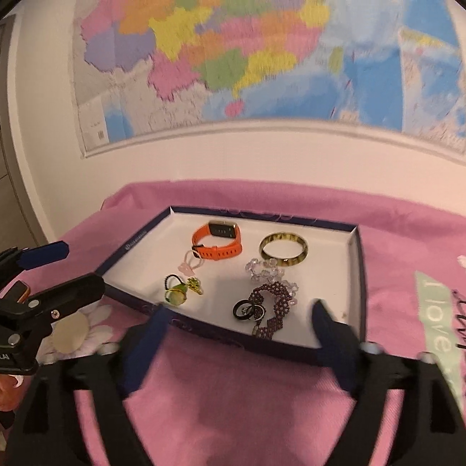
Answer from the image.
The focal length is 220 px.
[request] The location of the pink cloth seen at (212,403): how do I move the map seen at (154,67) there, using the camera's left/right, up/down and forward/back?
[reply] right by 0.147 m, down by 0.481 m, back by 0.164 m
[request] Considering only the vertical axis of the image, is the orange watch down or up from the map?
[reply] down
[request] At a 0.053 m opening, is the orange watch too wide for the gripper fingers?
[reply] yes
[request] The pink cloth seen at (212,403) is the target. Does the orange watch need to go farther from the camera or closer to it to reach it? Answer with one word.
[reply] closer
